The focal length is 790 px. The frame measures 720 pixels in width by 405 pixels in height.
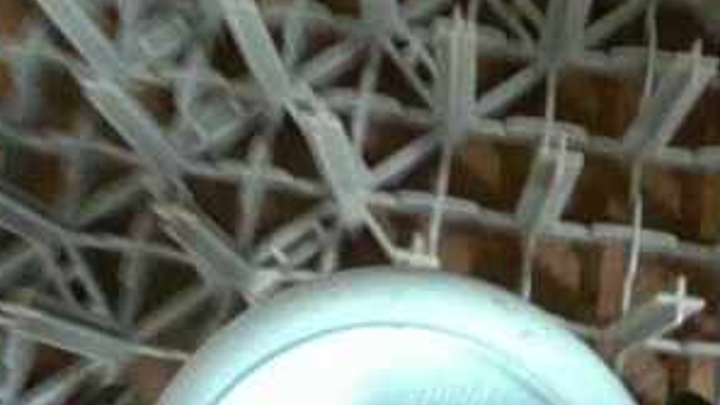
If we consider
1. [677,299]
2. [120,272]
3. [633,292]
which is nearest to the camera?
[677,299]

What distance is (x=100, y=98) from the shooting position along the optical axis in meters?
0.31

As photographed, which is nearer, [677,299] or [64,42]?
[677,299]

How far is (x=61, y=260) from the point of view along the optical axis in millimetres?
335

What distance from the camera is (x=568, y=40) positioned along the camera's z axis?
314 millimetres

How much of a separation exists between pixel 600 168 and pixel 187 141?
175mm

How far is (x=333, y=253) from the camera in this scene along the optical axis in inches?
12.56

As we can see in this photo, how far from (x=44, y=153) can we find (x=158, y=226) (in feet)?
0.21

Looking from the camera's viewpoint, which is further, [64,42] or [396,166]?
[64,42]

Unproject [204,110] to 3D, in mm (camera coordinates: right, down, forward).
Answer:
(-68, -41, 347)

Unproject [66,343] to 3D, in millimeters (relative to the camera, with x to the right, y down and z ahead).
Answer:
(-113, 54, 313)

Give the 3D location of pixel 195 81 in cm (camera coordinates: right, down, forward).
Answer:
(-7.2, -5.4, 34.7)

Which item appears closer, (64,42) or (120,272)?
(120,272)

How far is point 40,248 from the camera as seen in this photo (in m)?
0.33

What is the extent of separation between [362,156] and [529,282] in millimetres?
85

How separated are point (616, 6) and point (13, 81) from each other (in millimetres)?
272

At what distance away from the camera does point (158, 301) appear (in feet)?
1.07

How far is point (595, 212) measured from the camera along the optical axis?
0.32 m

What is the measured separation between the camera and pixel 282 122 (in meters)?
0.34

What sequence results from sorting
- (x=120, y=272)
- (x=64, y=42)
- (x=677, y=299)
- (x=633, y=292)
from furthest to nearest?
(x=64, y=42) > (x=120, y=272) > (x=633, y=292) > (x=677, y=299)

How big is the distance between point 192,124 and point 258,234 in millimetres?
56

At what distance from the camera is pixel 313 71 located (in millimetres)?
338

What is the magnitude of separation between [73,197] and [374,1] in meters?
0.15
